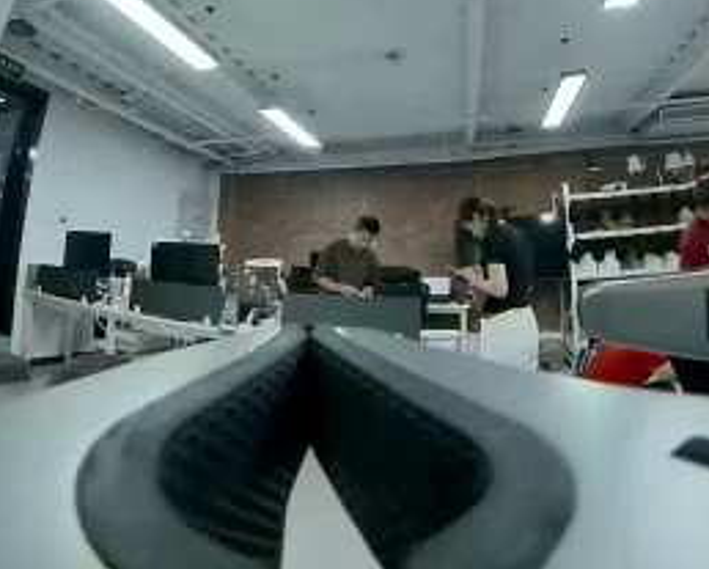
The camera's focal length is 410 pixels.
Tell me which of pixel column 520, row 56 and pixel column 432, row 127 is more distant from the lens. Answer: pixel column 432, row 127
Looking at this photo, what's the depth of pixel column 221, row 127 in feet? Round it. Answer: ~13ft
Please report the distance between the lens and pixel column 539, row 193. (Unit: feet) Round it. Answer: ~15ft
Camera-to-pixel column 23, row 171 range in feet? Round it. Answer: ~9ft
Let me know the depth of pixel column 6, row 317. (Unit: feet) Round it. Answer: ~9ft
